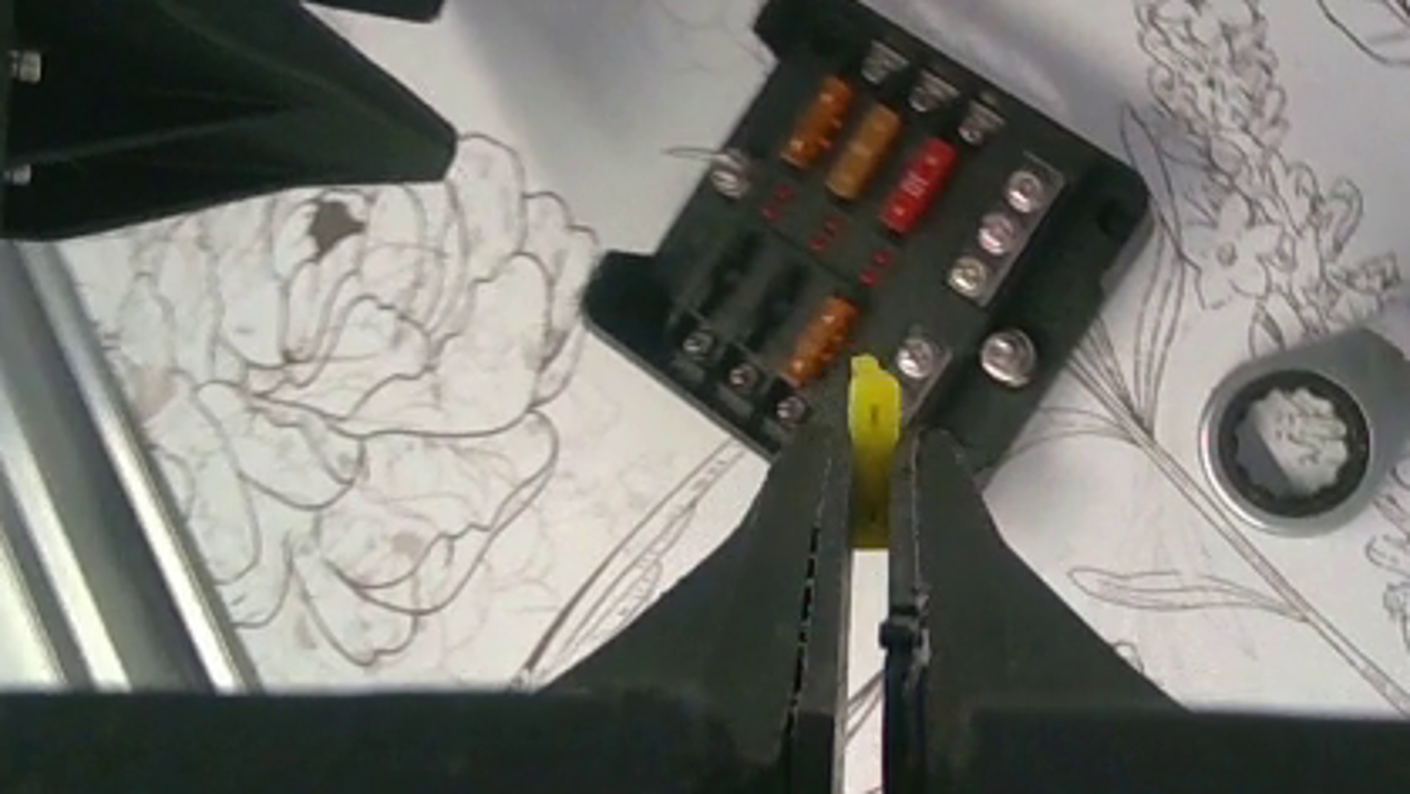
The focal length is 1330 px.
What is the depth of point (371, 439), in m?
0.317
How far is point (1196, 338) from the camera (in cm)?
27.3
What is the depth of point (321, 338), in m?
0.324
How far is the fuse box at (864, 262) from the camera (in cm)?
26.6
